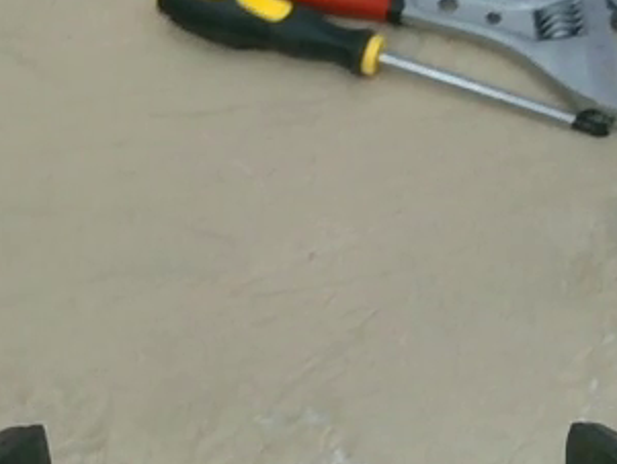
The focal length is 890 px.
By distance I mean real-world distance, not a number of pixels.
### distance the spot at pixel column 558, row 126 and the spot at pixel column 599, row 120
1.6 centimeters

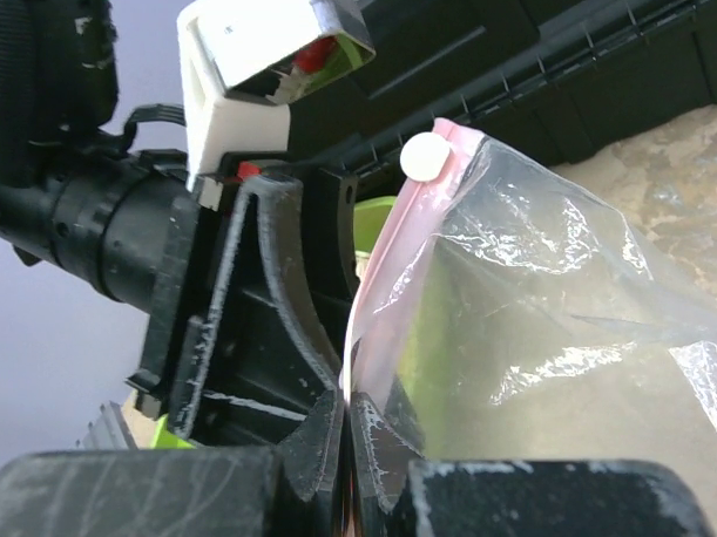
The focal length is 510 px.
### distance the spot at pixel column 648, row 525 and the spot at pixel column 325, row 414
9.0 centimeters

